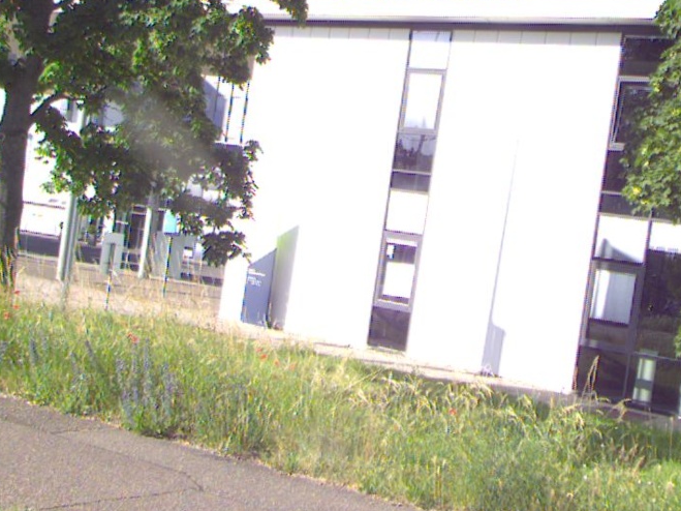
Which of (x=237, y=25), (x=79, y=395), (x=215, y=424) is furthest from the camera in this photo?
(x=237, y=25)

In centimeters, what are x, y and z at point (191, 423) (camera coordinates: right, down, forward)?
(-115, 126, 800)

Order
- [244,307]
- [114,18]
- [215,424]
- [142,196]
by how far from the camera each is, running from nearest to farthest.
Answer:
[215,424] → [114,18] → [142,196] → [244,307]

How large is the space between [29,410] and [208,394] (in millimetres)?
1481

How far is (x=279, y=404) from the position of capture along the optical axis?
343 inches

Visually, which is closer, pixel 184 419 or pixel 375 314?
pixel 184 419

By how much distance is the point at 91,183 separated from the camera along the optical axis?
1619 cm

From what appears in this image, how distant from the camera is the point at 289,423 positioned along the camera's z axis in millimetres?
7599

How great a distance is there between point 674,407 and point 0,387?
1661 centimetres

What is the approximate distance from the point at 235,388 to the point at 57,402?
1.51 meters

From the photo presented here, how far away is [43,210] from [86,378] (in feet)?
224

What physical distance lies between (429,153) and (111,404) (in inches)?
868

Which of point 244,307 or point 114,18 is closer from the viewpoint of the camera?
point 114,18

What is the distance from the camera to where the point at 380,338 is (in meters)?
28.3

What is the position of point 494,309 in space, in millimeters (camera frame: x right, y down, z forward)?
(3539, 1206, 23064)

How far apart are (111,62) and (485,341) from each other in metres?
11.6

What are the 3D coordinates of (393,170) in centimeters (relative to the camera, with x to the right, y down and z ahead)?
(131, -199, 2487)

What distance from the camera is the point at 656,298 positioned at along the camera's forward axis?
2775cm

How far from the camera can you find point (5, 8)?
1454 cm

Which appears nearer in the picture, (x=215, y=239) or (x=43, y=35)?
(x=43, y=35)

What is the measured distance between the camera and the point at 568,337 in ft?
72.1

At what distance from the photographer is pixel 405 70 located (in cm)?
2487

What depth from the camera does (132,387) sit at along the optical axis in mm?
8506
